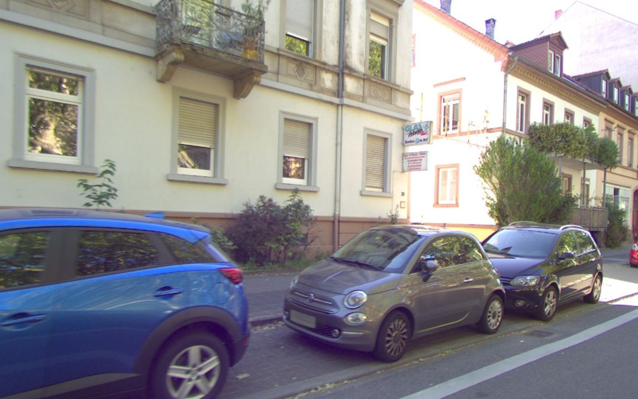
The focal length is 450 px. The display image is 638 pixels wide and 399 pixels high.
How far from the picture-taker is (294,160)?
14133mm

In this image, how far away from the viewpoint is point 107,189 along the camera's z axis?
851 centimetres

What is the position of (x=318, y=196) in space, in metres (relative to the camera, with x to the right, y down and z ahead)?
(-0.01, -0.07, 12.89)

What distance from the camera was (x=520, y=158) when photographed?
17933 millimetres

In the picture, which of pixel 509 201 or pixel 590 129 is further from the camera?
pixel 590 129

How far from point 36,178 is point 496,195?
56.0 ft

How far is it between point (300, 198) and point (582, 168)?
788 inches

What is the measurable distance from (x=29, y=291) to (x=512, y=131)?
20.3 m

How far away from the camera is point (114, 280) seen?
3.25 m

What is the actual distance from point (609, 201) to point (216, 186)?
2277cm

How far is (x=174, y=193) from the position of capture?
10.1 metres

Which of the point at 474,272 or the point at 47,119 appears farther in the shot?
the point at 47,119

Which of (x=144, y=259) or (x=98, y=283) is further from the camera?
(x=144, y=259)

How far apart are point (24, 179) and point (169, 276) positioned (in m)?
6.43

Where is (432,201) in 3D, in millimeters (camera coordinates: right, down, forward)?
(5546, 117, 22121)

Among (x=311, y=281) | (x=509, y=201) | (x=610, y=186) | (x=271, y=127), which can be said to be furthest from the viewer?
(x=610, y=186)

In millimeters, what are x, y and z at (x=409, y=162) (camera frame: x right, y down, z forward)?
(2967, -1167, 14979)

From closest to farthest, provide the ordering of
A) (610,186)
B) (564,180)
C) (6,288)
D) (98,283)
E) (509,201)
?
1. (6,288)
2. (98,283)
3. (509,201)
4. (564,180)
5. (610,186)

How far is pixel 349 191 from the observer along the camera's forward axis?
13.5 meters

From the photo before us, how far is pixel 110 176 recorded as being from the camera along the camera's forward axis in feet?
30.4

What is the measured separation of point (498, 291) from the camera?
6.91 metres

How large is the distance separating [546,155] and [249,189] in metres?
16.3

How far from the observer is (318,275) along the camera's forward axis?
551 cm
